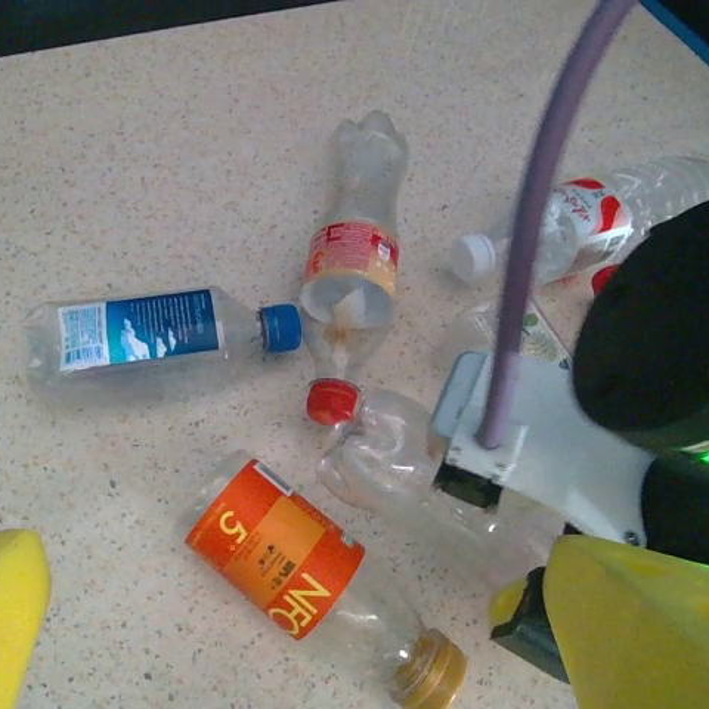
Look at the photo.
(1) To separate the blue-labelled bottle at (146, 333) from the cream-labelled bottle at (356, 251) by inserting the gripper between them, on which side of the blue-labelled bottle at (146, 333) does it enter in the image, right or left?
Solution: right
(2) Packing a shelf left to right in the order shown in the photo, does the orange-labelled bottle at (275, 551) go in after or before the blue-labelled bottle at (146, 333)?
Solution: after
